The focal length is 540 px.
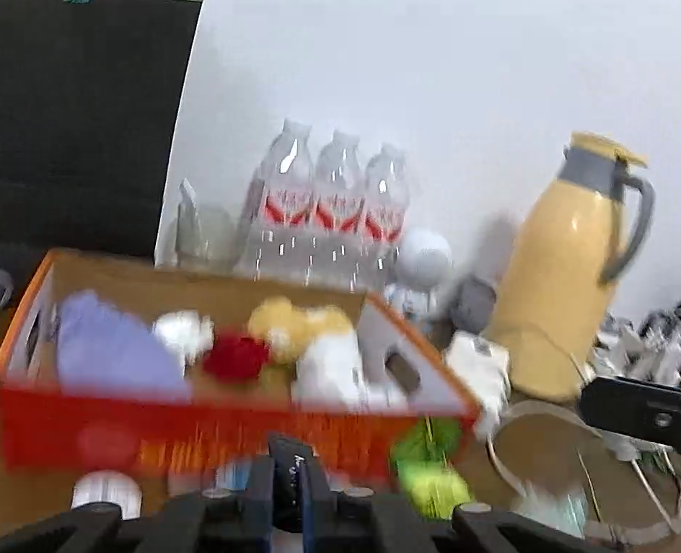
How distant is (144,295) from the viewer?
47.4 centimetres

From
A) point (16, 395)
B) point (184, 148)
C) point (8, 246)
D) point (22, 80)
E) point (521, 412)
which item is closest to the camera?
point (16, 395)

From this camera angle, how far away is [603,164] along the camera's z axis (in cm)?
55.7

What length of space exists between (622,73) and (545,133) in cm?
19.2

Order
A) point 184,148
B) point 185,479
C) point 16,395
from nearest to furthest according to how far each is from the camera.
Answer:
point 16,395 → point 185,479 → point 184,148

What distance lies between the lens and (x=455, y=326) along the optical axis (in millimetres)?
773

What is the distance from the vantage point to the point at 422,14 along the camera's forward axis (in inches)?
24.25

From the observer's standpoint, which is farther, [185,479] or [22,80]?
[22,80]

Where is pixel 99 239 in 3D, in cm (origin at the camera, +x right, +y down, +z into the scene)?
(-22.9, -3.9, 47.9)

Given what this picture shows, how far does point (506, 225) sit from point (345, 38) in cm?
35.5

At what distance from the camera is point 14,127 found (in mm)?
420

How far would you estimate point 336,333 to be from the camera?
1.570ft

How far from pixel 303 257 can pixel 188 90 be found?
23.6cm

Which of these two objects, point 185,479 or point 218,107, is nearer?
point 185,479

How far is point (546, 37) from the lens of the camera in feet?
2.22

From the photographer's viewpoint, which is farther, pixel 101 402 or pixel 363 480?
pixel 363 480

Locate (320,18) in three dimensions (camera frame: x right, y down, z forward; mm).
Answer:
(-17, -304, 582)

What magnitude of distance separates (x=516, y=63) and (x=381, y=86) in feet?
0.68

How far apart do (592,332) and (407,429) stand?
353 millimetres

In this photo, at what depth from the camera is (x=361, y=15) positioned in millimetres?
595

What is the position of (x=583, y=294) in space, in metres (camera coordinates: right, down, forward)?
(0.275, 0.014, 0.566)

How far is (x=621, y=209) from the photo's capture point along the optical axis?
1.852ft

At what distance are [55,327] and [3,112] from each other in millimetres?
210
